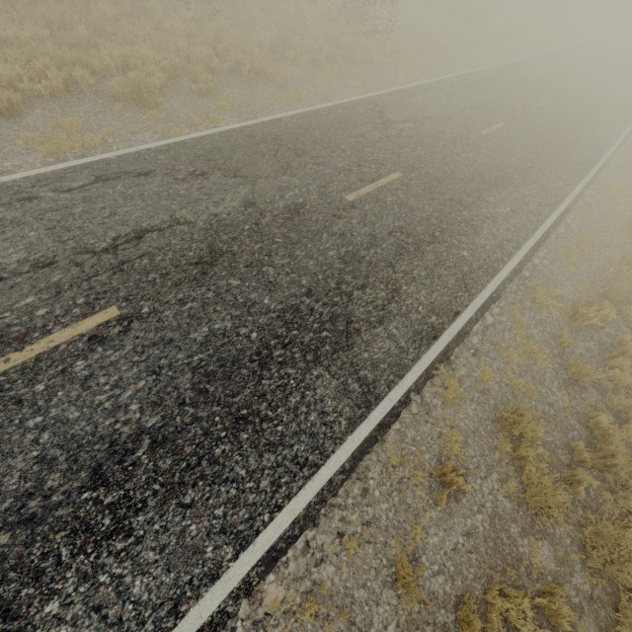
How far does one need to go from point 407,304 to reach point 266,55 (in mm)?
10794

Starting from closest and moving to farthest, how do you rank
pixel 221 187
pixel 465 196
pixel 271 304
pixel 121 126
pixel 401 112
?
pixel 271 304 < pixel 221 187 < pixel 121 126 < pixel 465 196 < pixel 401 112

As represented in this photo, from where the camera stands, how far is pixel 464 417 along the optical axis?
5.21 m

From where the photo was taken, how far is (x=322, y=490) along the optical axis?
159 inches

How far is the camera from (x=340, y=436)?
14.5 ft

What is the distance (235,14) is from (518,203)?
12760mm

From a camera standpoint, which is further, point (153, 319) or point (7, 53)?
point (7, 53)

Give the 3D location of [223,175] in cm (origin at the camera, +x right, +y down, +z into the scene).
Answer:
(-199, -303, 681)

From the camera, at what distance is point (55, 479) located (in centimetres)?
341

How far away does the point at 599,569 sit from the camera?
4.46 meters

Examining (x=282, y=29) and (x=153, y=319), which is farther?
(x=282, y=29)

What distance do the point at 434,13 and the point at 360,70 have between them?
41.3 feet

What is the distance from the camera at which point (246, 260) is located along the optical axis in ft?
18.4

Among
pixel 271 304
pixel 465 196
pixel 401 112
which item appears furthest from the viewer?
pixel 401 112

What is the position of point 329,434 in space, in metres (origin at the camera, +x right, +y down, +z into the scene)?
(0.19, 1.65, 4.39)

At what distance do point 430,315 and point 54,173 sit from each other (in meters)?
7.51

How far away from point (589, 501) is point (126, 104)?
1229 centimetres

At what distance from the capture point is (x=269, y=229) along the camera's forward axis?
6156 mm

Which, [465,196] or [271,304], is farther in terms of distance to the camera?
[465,196]

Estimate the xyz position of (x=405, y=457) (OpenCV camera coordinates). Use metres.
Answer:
(1.26, 2.00, 4.47)

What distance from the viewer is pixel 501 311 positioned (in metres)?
6.74

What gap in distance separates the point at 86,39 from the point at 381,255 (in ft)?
33.0

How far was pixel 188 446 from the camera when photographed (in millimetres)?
3877
